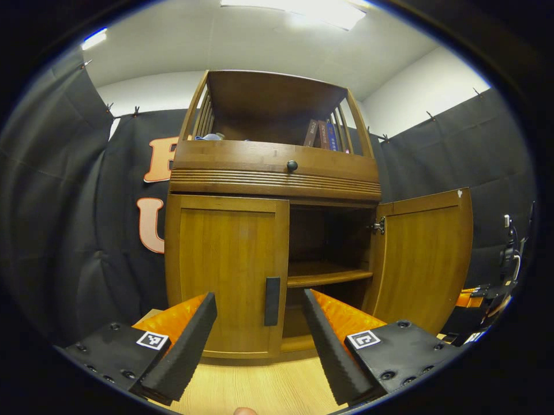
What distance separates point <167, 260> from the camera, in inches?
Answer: 13.1 in
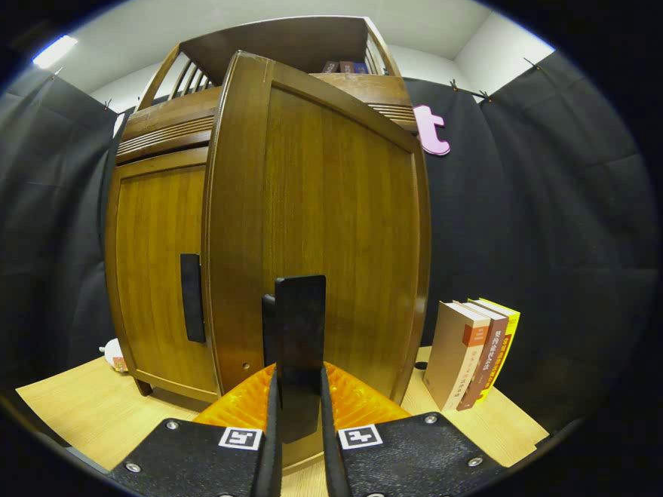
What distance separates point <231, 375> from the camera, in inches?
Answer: 5.4 in
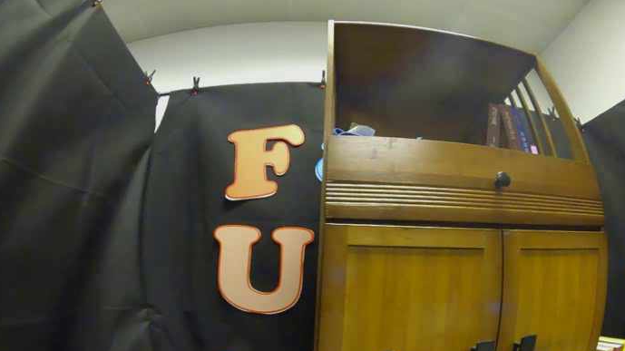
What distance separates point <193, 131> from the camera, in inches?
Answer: 43.5 in
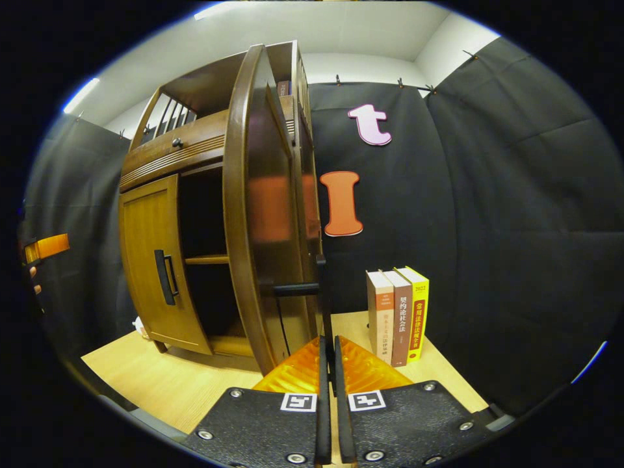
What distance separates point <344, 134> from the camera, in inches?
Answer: 35.7 in
